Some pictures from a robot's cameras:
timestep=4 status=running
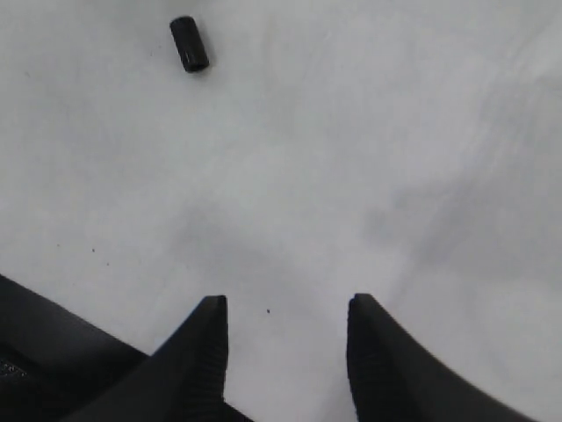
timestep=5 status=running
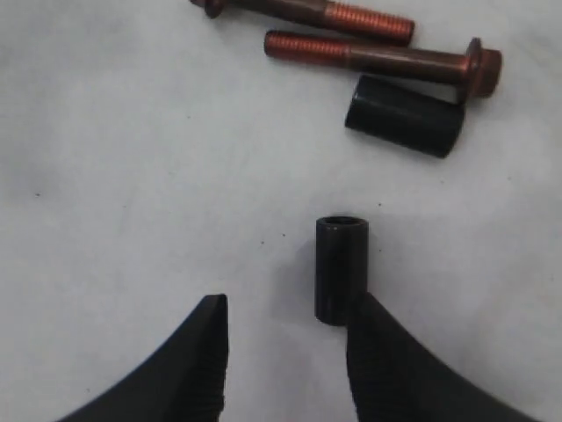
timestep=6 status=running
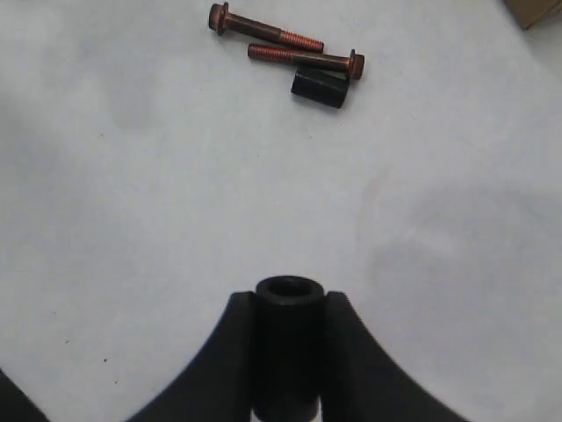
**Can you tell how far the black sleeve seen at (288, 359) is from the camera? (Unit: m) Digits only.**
0.105

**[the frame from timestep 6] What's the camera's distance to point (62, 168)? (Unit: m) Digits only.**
0.258

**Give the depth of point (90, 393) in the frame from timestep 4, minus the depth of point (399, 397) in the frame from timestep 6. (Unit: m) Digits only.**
0.232

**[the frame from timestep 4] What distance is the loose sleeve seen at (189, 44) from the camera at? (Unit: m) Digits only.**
0.289

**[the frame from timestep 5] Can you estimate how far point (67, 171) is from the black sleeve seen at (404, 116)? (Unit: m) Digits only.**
0.125

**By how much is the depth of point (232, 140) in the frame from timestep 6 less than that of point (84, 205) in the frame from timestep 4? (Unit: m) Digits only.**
0.040

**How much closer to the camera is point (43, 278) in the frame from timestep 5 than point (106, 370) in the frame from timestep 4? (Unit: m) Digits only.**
0.129

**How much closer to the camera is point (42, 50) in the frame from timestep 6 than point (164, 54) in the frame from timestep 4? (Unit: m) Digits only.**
0.044

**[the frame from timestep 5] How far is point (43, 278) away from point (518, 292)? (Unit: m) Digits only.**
0.178

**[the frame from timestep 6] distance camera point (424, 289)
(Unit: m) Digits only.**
0.266

